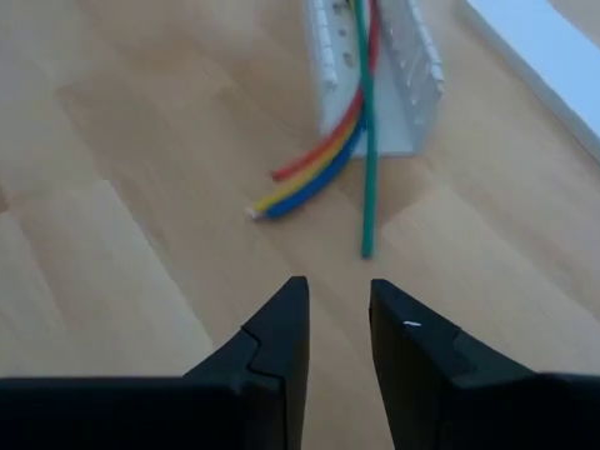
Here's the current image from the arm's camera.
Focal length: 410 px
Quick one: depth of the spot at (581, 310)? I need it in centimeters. 17.1 cm.
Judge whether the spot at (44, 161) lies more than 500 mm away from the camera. Nope.
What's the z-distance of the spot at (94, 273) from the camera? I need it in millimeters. 171 mm.
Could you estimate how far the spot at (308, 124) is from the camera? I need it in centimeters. 21.9 cm.
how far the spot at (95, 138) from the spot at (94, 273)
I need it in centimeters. 7.8 cm.
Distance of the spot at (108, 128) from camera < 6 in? Nope.
